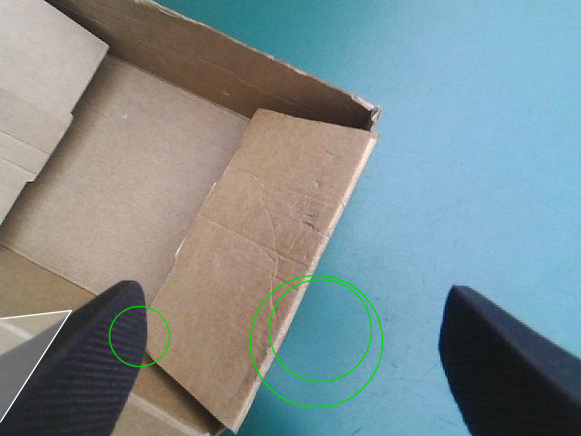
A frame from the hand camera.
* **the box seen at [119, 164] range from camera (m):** 0.366
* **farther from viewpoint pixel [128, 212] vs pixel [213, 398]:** pixel [128, 212]
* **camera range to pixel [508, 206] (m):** 0.343
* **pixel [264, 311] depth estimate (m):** 0.249
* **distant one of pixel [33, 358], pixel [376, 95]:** pixel [376, 95]
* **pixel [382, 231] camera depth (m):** 0.346
